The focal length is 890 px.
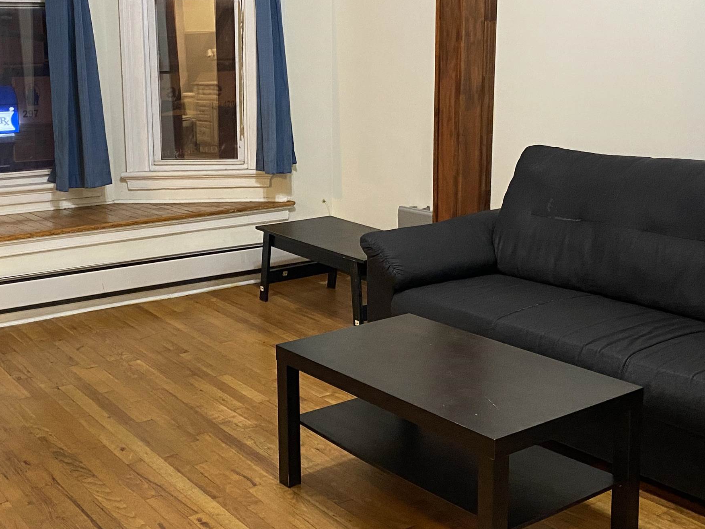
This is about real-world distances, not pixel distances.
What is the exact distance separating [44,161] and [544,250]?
111 inches

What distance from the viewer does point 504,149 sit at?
4.31 m

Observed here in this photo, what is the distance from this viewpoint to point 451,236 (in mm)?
3589

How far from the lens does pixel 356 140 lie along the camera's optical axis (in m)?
5.16

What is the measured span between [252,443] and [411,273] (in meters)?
0.89

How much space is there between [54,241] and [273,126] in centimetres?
135

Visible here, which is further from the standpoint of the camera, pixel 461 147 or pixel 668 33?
pixel 461 147

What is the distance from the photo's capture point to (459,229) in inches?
143

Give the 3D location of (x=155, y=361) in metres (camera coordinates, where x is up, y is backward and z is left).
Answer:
(-0.41, -3.77, 0.84)

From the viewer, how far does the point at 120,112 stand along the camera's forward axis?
4.83m

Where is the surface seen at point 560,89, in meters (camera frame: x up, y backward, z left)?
(0.78, -4.01, -0.91)

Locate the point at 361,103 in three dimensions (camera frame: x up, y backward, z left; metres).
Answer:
(0.92, -5.09, -0.05)

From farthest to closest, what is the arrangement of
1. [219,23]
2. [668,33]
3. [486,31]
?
[219,23] → [486,31] → [668,33]

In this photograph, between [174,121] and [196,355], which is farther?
[174,121]

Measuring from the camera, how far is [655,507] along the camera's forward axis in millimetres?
2662

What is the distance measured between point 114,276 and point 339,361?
2.34 meters

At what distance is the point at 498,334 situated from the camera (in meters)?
3.03

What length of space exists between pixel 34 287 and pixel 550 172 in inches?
97.0

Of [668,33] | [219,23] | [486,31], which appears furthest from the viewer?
[219,23]

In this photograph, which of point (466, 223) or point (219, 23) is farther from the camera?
point (219, 23)

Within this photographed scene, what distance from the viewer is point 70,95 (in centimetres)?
453

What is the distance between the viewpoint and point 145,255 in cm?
464

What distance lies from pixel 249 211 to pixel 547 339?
245cm
